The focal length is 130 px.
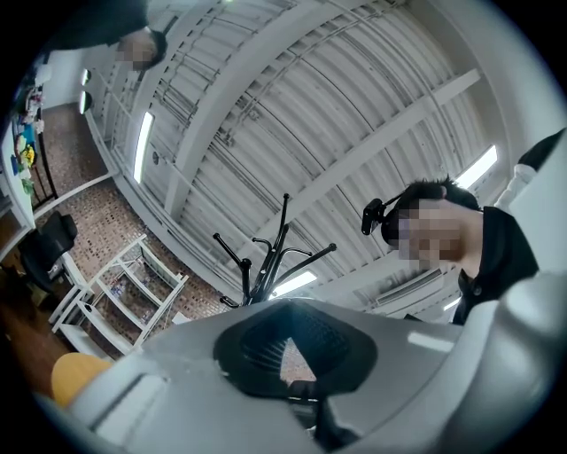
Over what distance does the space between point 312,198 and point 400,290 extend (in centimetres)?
250.9

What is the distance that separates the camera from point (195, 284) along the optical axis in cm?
222.4

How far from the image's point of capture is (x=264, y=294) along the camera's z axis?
1.012 ft

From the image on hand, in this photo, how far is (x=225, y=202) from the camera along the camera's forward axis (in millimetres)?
2083

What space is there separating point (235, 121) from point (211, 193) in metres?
1.198

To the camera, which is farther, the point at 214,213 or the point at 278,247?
the point at 214,213

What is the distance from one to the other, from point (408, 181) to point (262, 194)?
2.035 m

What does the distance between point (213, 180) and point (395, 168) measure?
262.9cm

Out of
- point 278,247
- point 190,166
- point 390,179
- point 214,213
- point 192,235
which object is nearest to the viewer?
point 278,247

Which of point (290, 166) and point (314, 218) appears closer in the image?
point (290, 166)

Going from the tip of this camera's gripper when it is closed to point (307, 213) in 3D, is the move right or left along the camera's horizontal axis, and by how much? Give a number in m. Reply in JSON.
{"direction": "right", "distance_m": 0.248}

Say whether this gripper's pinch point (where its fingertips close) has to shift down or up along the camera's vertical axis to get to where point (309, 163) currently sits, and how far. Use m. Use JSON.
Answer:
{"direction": "up", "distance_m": 0.897}

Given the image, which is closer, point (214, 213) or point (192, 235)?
point (214, 213)

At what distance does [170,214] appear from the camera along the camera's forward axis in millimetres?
2040

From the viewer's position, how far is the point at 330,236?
79.64 inches

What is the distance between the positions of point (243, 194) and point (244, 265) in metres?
1.930

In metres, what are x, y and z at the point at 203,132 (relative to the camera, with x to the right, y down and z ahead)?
(-1.099, -1.253, 1.285)

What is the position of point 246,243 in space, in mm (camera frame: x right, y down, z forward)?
(-732, 204, 2188)

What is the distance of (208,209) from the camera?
2222 millimetres

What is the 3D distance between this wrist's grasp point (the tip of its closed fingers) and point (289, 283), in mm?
1895

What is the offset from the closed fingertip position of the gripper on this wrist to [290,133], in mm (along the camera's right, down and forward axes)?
(-8, -1231, 1282)

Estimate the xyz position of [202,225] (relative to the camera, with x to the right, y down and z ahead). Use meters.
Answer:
(-1.807, -0.118, 2.463)

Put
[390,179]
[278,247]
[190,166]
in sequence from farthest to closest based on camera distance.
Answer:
1. [190,166]
2. [390,179]
3. [278,247]

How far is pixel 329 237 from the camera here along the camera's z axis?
2.035m

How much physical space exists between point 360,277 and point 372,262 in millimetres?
335

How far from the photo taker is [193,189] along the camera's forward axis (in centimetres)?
161.2

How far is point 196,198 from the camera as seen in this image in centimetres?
214.5
